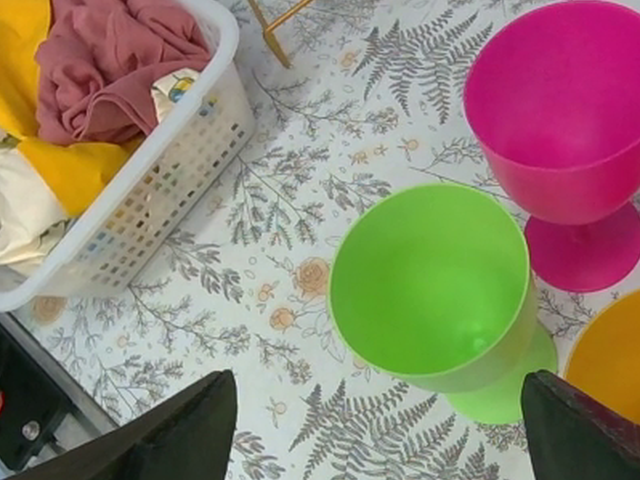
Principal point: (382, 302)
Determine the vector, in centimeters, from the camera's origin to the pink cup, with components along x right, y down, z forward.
(9.3, -10.6, 30.8)

